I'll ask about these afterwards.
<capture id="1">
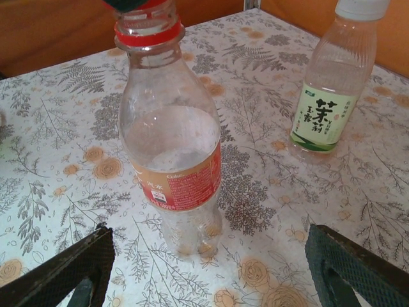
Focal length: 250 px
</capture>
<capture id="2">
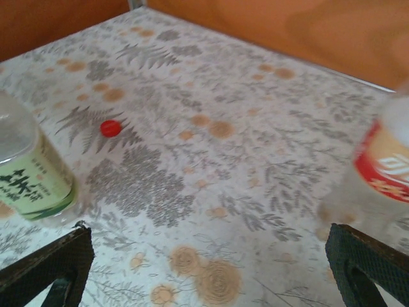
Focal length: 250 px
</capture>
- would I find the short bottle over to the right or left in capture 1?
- right
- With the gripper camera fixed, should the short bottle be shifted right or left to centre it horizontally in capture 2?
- right
